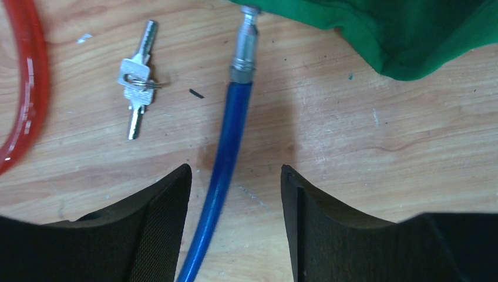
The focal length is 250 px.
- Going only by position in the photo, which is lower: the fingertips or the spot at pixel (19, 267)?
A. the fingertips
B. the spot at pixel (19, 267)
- B.
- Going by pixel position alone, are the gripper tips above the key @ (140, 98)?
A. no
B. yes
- A.
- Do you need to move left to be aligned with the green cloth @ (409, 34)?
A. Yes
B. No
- B.
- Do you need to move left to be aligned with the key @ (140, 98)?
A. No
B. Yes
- B.
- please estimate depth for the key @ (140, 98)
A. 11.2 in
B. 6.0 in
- B.
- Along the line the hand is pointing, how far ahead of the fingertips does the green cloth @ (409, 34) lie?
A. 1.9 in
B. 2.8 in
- A.
